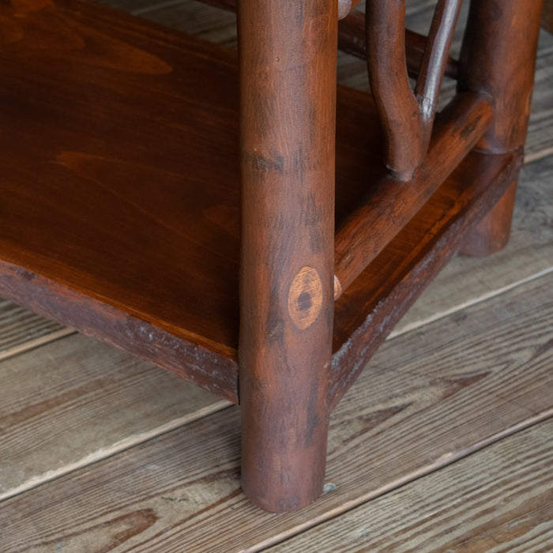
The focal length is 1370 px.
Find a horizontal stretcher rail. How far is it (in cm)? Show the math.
Pixel: (408, 193)
Edges: (334, 298), (486, 99)
Size in the image = √((486 - 334)² + (298 - 99)²) = 250 px
Real size ≈ 19.3 cm
Depth = focal length · real size / size in the image = 1370 · 19.3 / 250 = 105.8 cm
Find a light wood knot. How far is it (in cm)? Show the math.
Pixel: (305, 298)
Edges: (302, 329), (309, 267)
Size in the image = √((309 - 302)² + (329 - 267)²) = 62 px
Real size ≈ 4.4 cm
Depth = focal length · real size / size in the image = 1370 · 4.4 / 62 = 97.2 cm
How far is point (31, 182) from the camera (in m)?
1.15
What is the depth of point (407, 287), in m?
1.10
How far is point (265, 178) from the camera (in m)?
0.88
